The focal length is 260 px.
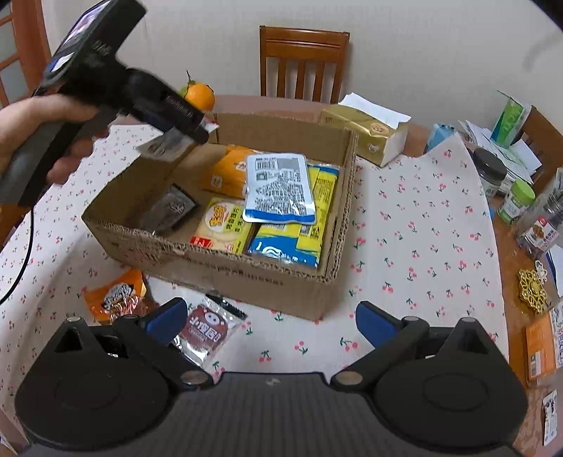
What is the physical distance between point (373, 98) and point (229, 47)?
72.7 cm

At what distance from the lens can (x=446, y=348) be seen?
0.062 meters

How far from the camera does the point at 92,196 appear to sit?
0.352m

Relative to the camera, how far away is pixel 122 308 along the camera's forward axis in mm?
220

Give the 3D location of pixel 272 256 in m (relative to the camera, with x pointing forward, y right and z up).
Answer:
(0.248, 0.000, -0.015)

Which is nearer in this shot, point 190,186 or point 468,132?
point 190,186

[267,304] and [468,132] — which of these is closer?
[267,304]

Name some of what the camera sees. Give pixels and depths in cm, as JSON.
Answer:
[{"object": "maroon packet", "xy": [208, 329], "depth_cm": 22.7}]

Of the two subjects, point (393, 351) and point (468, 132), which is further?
point (468, 132)

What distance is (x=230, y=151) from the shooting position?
0.340 meters

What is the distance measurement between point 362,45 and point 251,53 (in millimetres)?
514

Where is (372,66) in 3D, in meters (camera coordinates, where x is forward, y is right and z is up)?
(0.923, 0.448, 0.781)

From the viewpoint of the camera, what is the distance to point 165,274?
0.811ft

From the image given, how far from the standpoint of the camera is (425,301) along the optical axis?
0.246 metres

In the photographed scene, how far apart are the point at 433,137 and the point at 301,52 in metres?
0.826

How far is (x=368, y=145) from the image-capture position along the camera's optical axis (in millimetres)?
374

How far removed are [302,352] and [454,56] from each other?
51.65 inches

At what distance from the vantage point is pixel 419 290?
0.254 m
